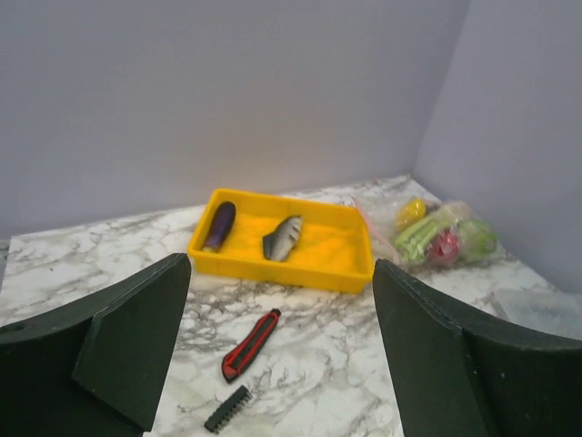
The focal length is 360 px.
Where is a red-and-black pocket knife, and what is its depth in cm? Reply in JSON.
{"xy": [239, 359], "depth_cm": 56.7}
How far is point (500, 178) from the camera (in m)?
0.943
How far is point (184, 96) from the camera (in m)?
0.751
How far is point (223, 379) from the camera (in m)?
0.554
